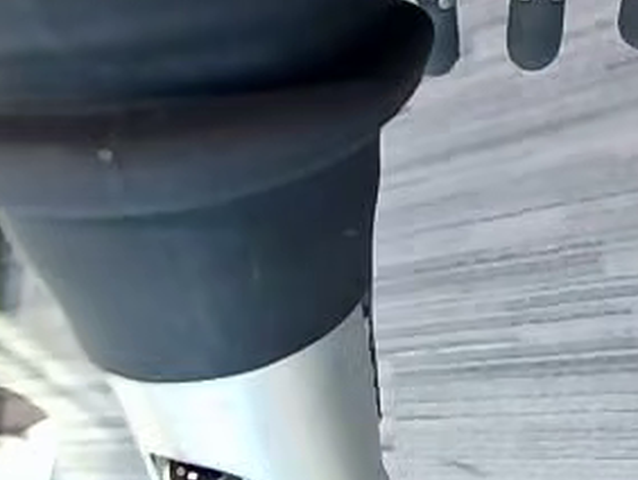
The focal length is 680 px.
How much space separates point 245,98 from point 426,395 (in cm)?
73.3

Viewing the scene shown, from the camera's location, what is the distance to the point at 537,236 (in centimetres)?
69.6

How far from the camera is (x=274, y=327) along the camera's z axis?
0.066 metres

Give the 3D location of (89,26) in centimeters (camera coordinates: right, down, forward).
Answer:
(-1.6, -1.5, 5.0)

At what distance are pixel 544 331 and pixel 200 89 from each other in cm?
67.0

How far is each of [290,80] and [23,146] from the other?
0.021 metres

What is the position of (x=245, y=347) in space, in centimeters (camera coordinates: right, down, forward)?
(-0.6, 1.0, 6.6)

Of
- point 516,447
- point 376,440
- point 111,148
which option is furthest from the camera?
point 516,447

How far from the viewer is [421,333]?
77.1cm

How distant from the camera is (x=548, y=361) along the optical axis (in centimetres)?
66.3

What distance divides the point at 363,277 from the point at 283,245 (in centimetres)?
1.2

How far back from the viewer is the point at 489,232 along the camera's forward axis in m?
0.734

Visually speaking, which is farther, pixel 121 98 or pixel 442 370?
pixel 442 370

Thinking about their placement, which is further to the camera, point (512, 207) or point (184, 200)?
point (512, 207)

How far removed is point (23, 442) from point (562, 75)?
3.417 ft

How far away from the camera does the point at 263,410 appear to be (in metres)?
0.069

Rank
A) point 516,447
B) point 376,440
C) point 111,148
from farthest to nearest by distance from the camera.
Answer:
point 516,447 → point 376,440 → point 111,148

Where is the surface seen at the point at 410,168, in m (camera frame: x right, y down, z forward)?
(0.113, -0.088, 0.830)

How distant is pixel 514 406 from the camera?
2.234 ft

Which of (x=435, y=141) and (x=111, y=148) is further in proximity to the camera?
(x=435, y=141)

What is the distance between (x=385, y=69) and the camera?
2.35 inches

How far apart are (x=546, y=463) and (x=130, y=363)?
66.1 cm

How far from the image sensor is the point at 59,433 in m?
1.204
